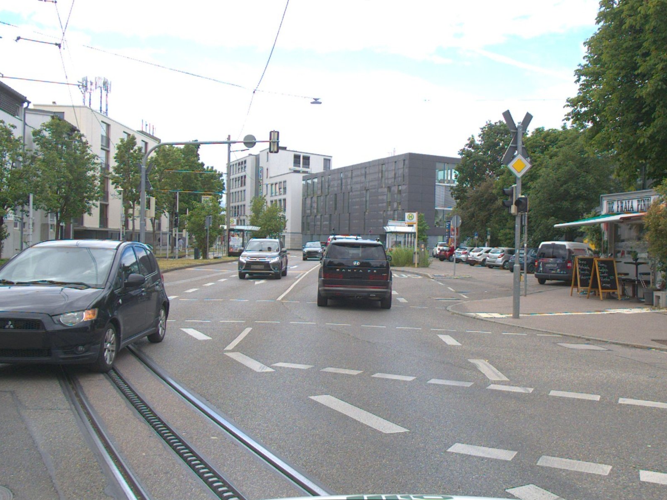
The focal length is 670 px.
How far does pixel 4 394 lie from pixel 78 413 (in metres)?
1.27

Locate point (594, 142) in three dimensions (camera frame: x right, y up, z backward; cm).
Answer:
(1054, 414, -2675)

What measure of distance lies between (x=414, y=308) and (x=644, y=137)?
13.4 meters

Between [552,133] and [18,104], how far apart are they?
38768 millimetres

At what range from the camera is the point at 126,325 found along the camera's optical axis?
28.9 ft

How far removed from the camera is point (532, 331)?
1365 centimetres

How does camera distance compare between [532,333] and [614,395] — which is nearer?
[614,395]

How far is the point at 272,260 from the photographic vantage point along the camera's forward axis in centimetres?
2866

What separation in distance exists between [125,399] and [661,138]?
2213cm

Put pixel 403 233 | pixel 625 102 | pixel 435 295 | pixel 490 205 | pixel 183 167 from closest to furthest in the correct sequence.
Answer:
pixel 435 295 → pixel 625 102 → pixel 403 233 → pixel 490 205 → pixel 183 167

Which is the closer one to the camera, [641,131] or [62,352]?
[62,352]

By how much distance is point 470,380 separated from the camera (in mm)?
7997

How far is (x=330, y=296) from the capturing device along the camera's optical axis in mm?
16083

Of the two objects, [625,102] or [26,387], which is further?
[625,102]

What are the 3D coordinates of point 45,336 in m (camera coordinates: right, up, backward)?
(-3.32, -0.95, -7.95)

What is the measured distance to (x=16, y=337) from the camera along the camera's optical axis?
788 cm

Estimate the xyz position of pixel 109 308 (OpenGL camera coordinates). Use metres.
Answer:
(-2.73, -0.69, -8.36)

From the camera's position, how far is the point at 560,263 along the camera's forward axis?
27958mm

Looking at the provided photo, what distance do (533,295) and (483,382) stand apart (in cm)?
1537

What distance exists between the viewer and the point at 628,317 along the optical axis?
1572 cm

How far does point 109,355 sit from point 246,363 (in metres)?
1.68

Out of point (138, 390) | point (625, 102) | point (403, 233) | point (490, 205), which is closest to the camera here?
point (138, 390)

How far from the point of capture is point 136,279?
930 cm
